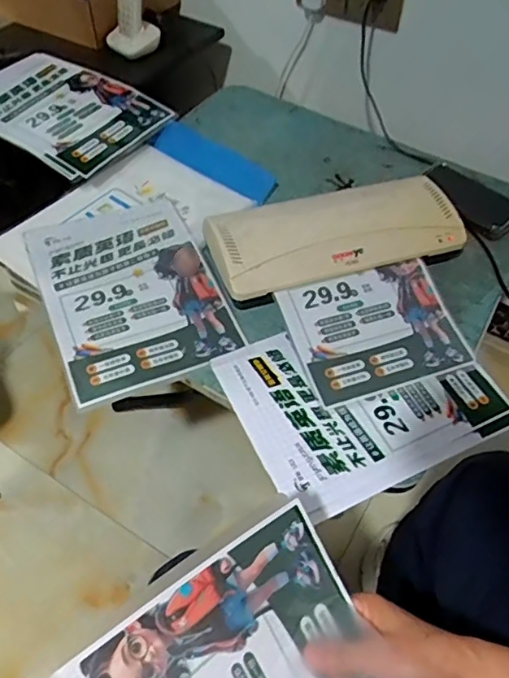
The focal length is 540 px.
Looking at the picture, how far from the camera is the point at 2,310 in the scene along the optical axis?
1.28m

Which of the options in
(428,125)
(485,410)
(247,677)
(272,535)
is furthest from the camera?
(428,125)

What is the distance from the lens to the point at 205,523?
96.8 centimetres

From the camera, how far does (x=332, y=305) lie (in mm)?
684

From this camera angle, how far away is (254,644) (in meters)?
0.39

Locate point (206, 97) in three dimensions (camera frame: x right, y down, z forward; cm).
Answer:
(-9.2, -46.5, 103.9)

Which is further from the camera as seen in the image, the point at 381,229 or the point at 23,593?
the point at 23,593

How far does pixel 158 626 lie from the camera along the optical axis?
1.209 ft

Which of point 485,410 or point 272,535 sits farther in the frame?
point 485,410

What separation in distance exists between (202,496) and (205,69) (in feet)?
2.70

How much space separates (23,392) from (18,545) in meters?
0.33

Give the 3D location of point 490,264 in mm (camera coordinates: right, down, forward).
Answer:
(344, -108, 785)

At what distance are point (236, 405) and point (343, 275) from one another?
234 mm

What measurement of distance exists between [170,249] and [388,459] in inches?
15.93

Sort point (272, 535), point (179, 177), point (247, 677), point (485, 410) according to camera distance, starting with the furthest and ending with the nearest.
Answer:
point (179, 177), point (485, 410), point (272, 535), point (247, 677)

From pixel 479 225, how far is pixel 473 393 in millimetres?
296

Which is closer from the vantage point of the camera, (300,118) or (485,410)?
(485,410)

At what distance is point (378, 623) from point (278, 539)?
99 millimetres

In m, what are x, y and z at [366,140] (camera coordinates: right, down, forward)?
(0.200, -0.355, 0.962)

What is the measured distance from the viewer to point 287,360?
2.146ft

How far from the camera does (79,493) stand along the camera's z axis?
100.0 cm

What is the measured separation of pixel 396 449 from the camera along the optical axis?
58.9 centimetres

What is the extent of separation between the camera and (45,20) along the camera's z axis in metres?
1.03
